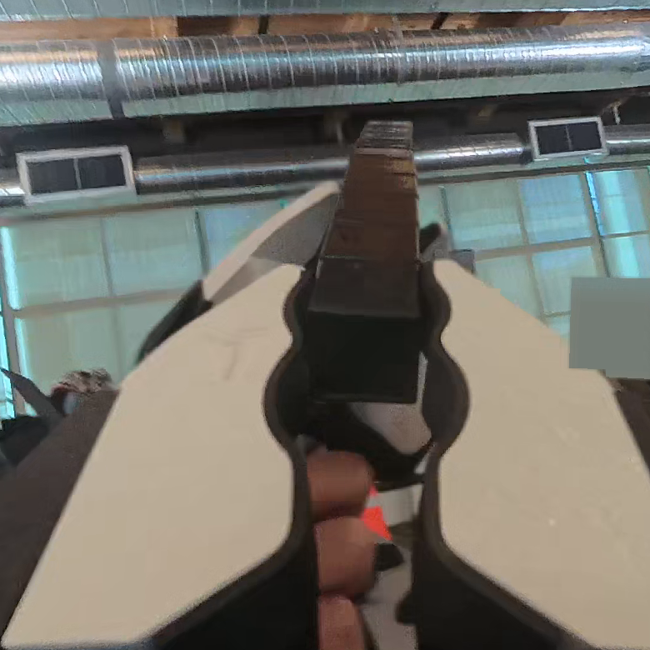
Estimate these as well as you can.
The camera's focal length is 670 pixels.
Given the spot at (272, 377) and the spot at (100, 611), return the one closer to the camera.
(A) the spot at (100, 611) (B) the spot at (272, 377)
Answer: A
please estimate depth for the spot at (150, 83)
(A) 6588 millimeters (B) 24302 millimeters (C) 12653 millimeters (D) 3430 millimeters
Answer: D
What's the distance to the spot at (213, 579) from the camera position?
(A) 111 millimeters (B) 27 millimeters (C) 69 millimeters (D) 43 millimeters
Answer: C
